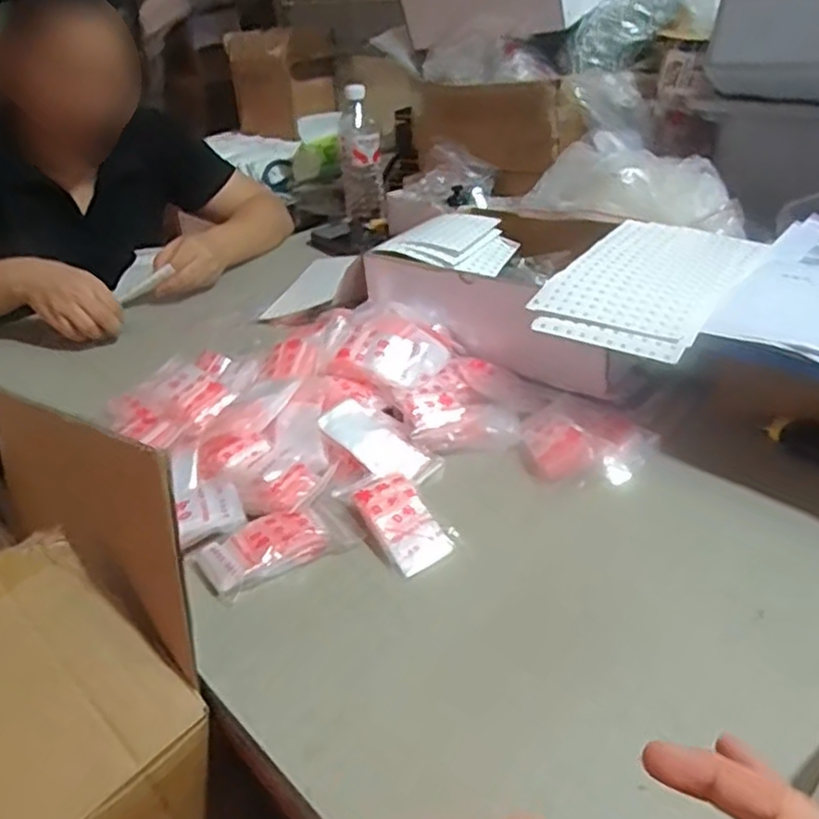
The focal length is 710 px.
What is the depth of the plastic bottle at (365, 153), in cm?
117.7
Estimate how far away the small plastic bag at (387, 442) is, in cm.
60.8
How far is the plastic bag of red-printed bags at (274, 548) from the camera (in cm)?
52.7
